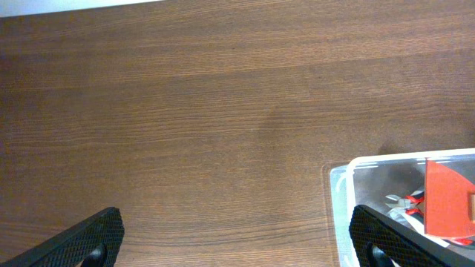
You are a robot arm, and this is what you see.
### In the image from the wrist camera, what shift lines the gripper up on the red scraper at 449,225? (in m) Reply in plain English.
Slide 0.261 metres to the right and 0.158 metres down.

### What's the depth of the red scraper at 449,225 in this frame? (in m) Reply in plain English.
Around 0.294 metres.

